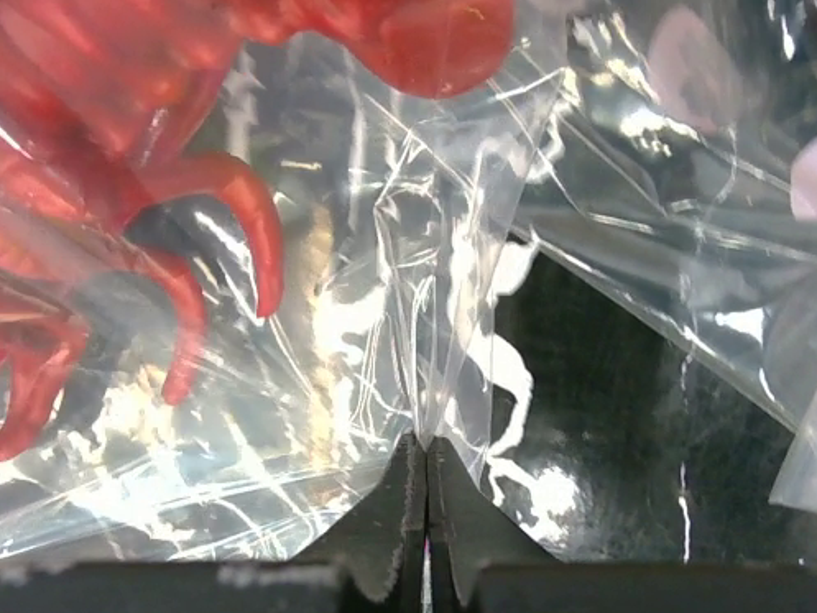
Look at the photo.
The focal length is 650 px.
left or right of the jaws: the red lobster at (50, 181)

left

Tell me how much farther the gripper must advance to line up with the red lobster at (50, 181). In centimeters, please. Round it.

7 centimeters

